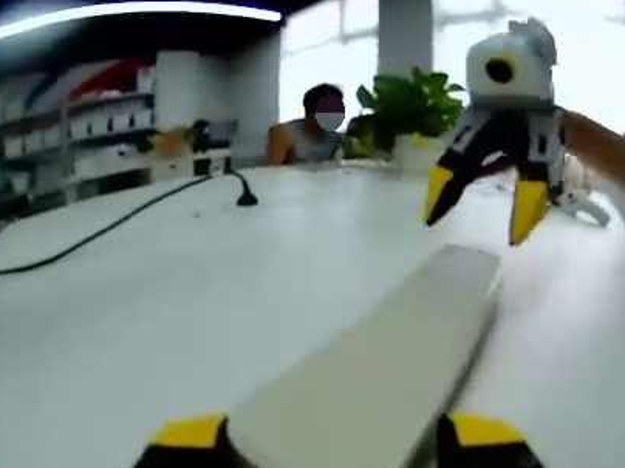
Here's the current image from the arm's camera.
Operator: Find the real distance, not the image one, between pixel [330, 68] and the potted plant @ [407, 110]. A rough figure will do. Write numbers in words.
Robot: two hundred ninety-one centimetres
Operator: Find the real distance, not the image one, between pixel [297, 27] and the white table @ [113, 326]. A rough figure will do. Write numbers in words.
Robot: four hundred forty-three centimetres
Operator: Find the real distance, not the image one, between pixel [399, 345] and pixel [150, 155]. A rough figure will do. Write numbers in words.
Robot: three hundred five centimetres
